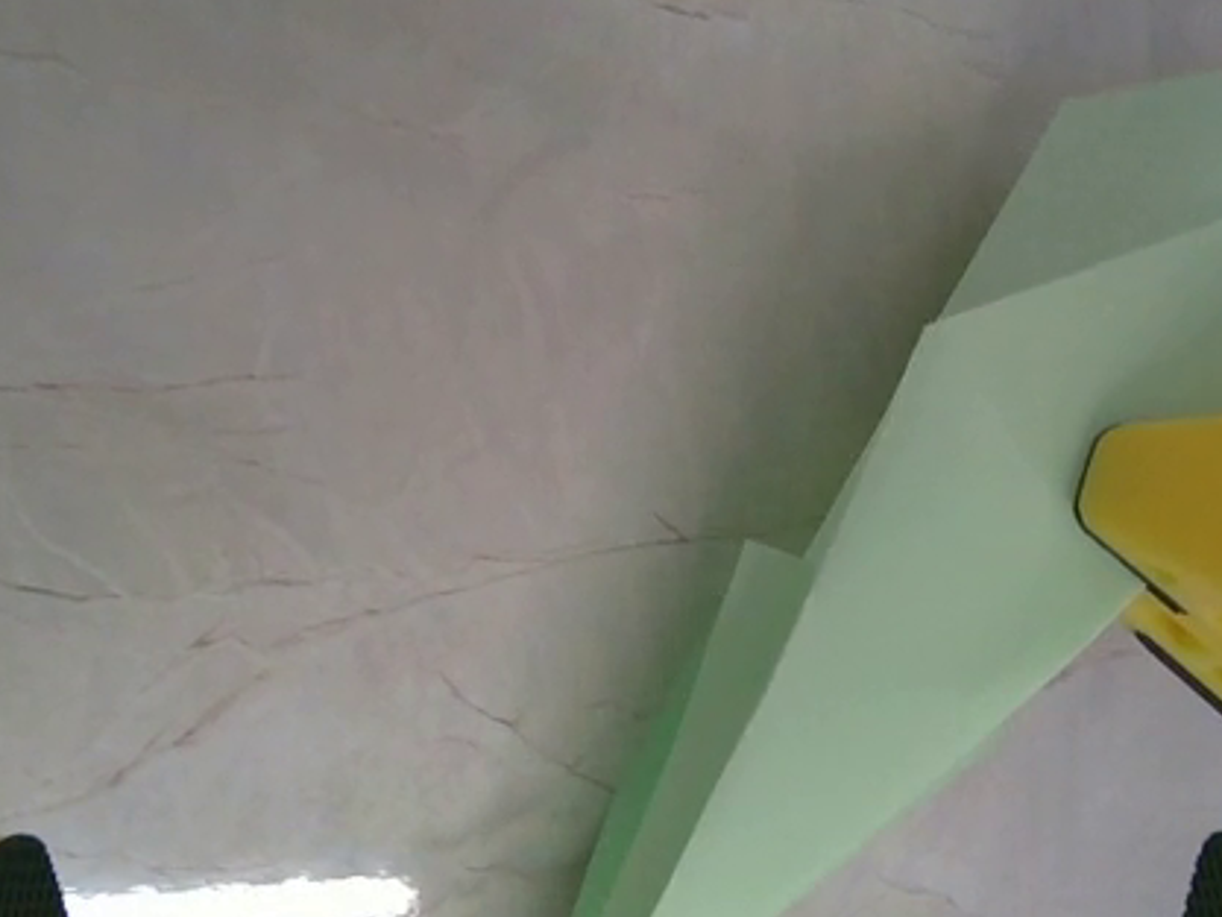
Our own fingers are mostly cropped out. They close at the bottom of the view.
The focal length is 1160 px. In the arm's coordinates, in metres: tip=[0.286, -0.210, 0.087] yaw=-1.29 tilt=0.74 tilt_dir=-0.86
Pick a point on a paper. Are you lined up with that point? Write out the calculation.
Paper: at (1208, 241)
Spot straight below the gripper: (266, 668)
Error right in the image ~ 0.123 m
Error up in the image ~ 0.053 m
Image right, in the arm's axes = (cos(yaw), sin(yaw)) = (cos(-1.29), sin(-1.29)) = (0.277, -0.961)
Image up, in the arm's axes = (-sin(yaw), cos(yaw)) = (0.961, 0.277)
Move = error right * image right + error up * image up = 0.123 * (0.277, -0.961) + 0.053 * (0.961, 0.277) = (0.085, -0.104) m
New position = tip + move = (0.286, -0.210) + (0.085, -0.104) = (0.371, -0.314) m
Length of the move = sqrt(0.085**2 + (-0.104)**2) = 0.134 m
Lined up (within 0.02 m)? 0.134 >= 0.02, so no
